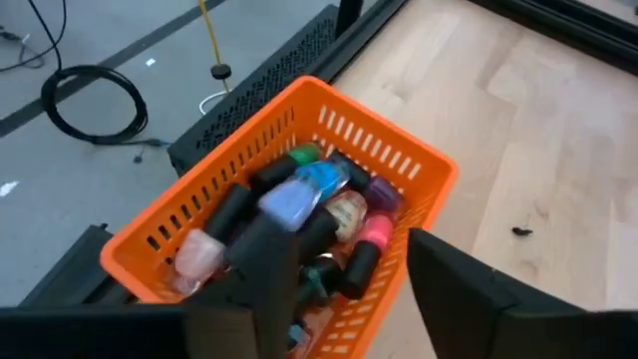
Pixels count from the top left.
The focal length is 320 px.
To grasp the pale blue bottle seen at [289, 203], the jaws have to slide left.
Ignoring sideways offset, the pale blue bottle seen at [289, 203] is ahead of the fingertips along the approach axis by 5.7 centimeters.
